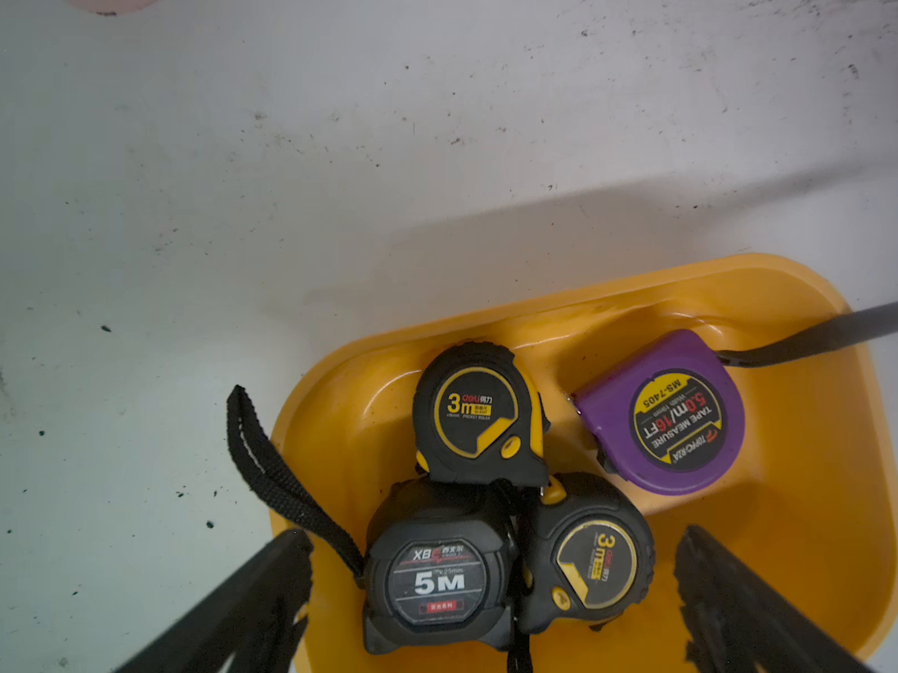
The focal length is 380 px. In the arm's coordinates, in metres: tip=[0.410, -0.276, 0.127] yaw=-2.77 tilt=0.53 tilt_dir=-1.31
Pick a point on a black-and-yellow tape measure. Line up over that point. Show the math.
Black-and-yellow tape measure: pixel (479, 416)
Spot straight below the gripper: (483, 464)
Gap right in the image ≈ -0.002 m
Gap up in the image ≈ 0.020 m
Image right, in the arm's axes = (cos(yaw), sin(yaw)) = (cos(-2.77), sin(-2.77)) = (-0.932, -0.363)
Image up, in the arm's axes = (-sin(yaw), cos(yaw)) = (0.363, -0.932)
Move = gap right × image right + gap up × image up = -0.002 × (-0.932, -0.363) + 0.020 × (0.363, -0.932) = (0.009, -0.018) m
New position = tip + move = (0.410, -0.276) + (0.009, -0.018) = (0.419, -0.294) m
Distance to move = √(0.009² + (-0.018)²) = 0.02012 m
Lined up before moving (within 0.02 m)? 0.02012 ≥ 0.02, so no
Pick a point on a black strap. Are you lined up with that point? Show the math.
Black strap: pixel (846, 330)
Spot straight below the gripper: (483, 464)
Gap right in the image ≈ 0.144 m
Gap up in the image ≈ 0.055 m
Image right, in the arm's axes = (cos(yaw), sin(yaw)) = (cos(-2.77), sin(-2.77)) = (-0.932, -0.363)
Image up, in the arm's axes = (-sin(yaw), cos(yaw)) = (0.363, -0.932)
Move = gap right × image right + gap up × image up = 0.144 × (-0.932, -0.363) + 0.055 × (0.363, -0.932) = (-0.114, -0.104) m
New position = tip + move = (0.410, -0.276) + (-0.114, -0.104) = (0.296, -0.380) m
Distance to move = √((-0.114)² + (-0.104)²) = 0.154 m
Lined up (within 0.02 m)? 0.154 ≥ 0.02, so no
